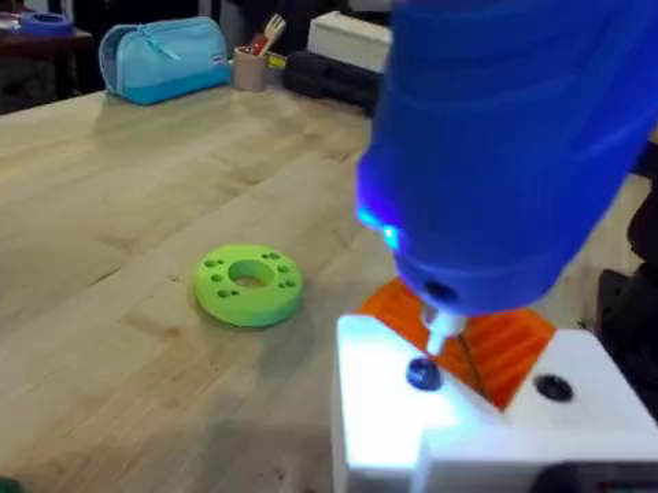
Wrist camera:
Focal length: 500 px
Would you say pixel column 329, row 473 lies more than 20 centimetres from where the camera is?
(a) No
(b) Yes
(b)

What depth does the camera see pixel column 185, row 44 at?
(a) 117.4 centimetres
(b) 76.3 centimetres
(b)

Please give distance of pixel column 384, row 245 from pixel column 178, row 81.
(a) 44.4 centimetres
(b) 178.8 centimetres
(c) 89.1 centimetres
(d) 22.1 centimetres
(a)

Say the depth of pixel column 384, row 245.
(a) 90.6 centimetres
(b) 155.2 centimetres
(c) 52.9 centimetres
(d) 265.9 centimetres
(c)

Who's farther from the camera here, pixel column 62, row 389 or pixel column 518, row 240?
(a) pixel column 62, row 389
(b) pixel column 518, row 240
(a)

